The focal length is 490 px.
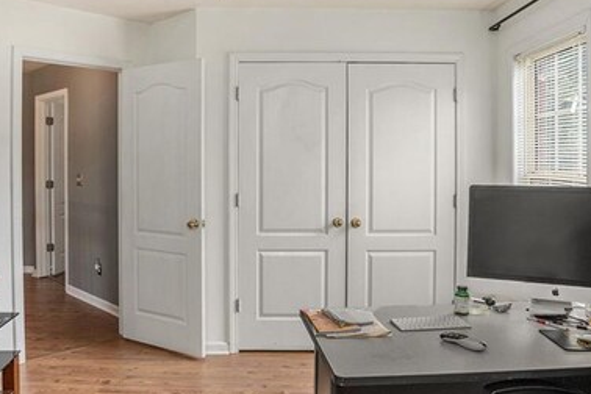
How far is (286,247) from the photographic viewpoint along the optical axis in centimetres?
358

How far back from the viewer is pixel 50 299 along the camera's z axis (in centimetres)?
483

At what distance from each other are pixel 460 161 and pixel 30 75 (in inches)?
193

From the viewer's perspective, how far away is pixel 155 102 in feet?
11.4

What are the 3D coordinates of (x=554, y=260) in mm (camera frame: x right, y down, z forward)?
(1053, 251, 2108)

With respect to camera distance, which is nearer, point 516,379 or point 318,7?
point 516,379

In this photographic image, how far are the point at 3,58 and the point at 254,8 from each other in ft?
5.67

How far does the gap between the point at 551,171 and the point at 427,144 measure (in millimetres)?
825

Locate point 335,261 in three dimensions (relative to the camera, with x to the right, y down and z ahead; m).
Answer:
(0.28, 0.46, 3.61)

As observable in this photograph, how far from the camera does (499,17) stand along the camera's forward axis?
11.5 ft

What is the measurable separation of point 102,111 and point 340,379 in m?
3.80

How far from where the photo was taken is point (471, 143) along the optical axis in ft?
12.0

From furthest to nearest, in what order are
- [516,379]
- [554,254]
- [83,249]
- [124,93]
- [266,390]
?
1. [83,249]
2. [124,93]
3. [266,390]
4. [554,254]
5. [516,379]

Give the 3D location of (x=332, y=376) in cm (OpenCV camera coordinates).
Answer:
(11, 56, 161)

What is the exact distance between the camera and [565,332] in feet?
6.45

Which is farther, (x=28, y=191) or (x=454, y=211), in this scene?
(x=28, y=191)

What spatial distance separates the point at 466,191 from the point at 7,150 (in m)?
3.21

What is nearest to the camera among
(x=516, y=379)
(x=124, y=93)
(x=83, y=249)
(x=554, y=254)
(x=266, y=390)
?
(x=516, y=379)

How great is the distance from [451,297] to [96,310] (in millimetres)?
3110

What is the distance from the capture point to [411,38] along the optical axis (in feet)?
11.7

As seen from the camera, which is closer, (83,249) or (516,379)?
(516,379)

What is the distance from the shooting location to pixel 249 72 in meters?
3.46

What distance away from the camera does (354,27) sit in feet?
11.6
